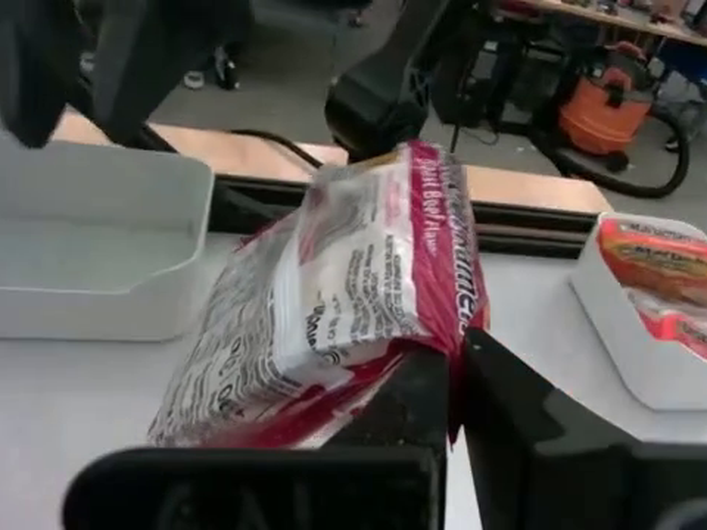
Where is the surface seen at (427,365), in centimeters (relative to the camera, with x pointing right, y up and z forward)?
(1.3, -1.8, 8.3)

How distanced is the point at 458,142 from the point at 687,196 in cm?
140.9

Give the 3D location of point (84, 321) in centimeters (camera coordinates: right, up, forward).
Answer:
(-17.9, -3.8, 33.7)

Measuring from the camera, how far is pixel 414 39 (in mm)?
384

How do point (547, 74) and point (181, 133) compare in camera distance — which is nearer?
point (181, 133)

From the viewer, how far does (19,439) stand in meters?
0.302

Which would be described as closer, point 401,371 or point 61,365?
point 401,371

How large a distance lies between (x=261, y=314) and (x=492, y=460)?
77mm

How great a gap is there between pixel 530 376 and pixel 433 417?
2.2cm

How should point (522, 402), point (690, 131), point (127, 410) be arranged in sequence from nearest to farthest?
1. point (522, 402)
2. point (127, 410)
3. point (690, 131)

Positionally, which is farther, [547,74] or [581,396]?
[547,74]

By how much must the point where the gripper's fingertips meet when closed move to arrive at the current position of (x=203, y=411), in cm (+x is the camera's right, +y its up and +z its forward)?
(-5.7, -1.7, 1.3)

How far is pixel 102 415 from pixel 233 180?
258mm

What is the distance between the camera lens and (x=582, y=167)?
255.1 centimetres

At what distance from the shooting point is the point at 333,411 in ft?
0.351

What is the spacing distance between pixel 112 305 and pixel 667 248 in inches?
17.59

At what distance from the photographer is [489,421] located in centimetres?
7.1

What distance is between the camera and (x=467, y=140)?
2577 millimetres

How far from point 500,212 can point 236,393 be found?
0.489 metres

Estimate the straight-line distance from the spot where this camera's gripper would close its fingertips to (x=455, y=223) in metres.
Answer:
0.033

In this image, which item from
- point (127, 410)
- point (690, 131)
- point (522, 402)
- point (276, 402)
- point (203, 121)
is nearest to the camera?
point (522, 402)

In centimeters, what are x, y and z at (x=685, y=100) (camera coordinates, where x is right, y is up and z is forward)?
(252.6, 125.2, 337.5)

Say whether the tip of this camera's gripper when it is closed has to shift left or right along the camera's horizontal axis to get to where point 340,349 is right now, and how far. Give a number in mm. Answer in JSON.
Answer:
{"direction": "left", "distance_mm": 23}

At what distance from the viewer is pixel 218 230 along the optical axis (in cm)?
46.3

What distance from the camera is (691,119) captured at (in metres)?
3.029

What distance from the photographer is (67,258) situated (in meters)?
0.406

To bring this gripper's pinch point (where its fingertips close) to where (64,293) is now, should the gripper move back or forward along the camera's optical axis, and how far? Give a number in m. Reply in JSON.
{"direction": "forward", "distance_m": 0.205}
